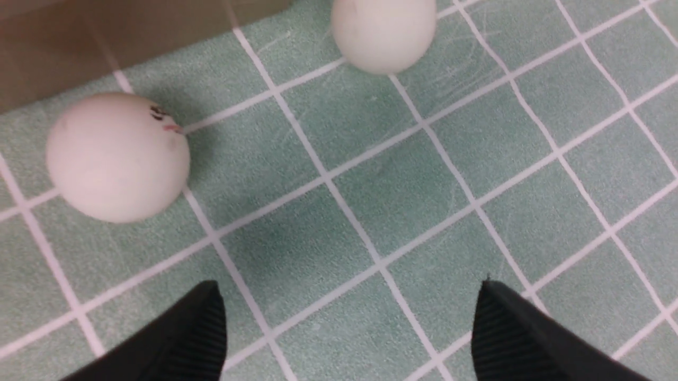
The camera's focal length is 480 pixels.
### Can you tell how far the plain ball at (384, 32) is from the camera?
~0.171 m

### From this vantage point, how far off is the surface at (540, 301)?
~0.187 m

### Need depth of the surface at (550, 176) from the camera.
~0.204 m

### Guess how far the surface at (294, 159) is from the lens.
~0.181 m

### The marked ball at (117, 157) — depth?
~0.133 m

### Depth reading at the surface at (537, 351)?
~0.086 m

